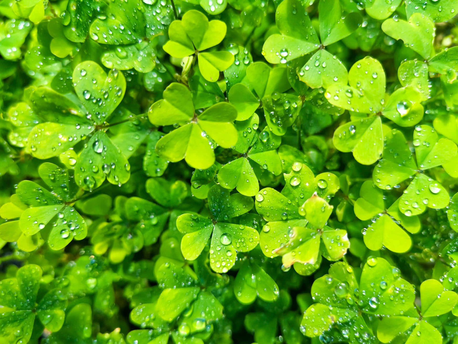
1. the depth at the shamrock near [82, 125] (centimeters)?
8.2
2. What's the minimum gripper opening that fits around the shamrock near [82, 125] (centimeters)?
2.6
